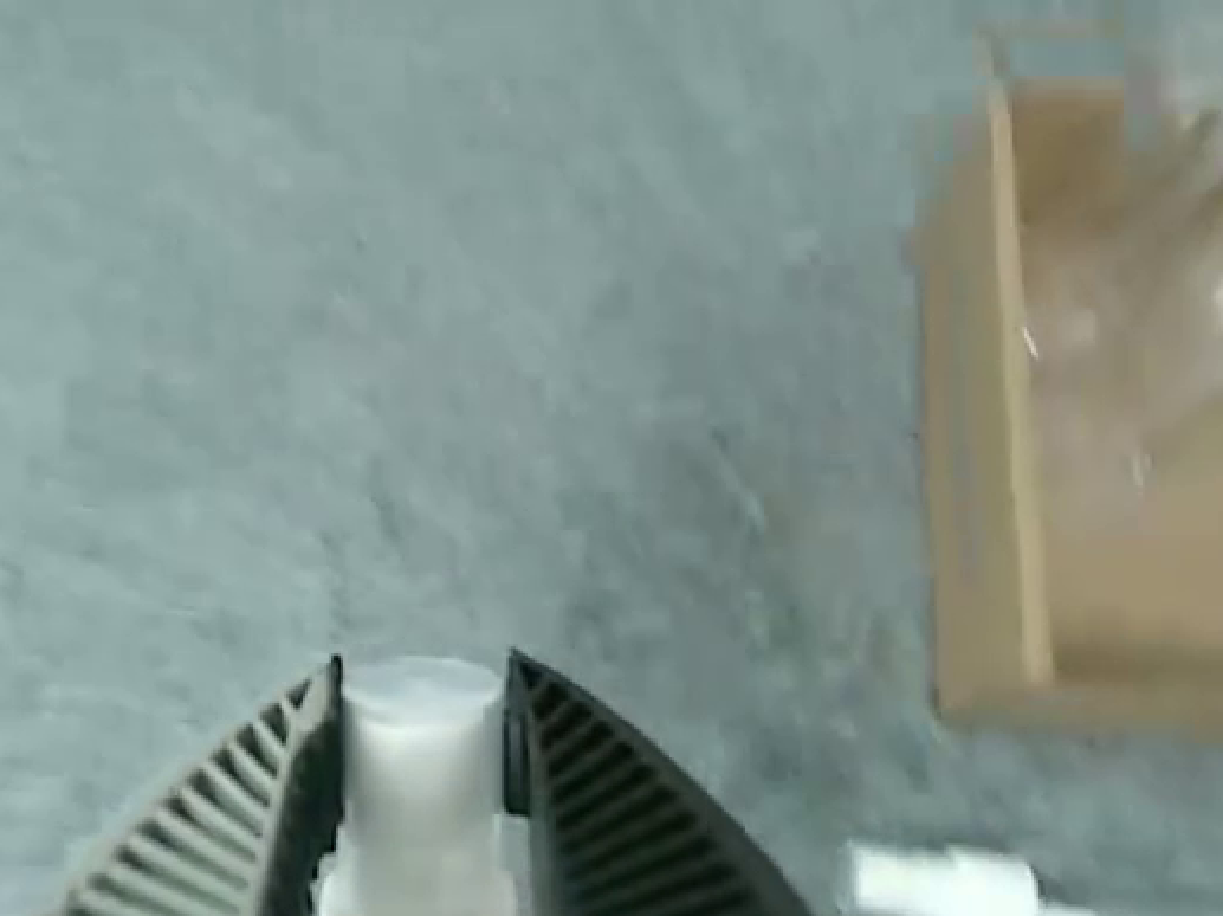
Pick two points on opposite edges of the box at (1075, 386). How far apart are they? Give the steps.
Real size ≈ 18.5 cm
Edge pixels: (1075, 79), (1075, 730)
Size in the image = 730 − 79 = 651 px
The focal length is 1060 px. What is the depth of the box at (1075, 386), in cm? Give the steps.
Depth = focal length × real size / size in the image = 1060 × 18.5 / 651 = 30.1 cm
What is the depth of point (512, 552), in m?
0.33
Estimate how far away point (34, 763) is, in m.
0.31
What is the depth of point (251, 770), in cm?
11.1
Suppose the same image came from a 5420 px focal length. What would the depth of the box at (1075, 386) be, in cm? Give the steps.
Depth = focal length × real size / size in the image = 5420 × 18.5 / 651 = 154.0 cm
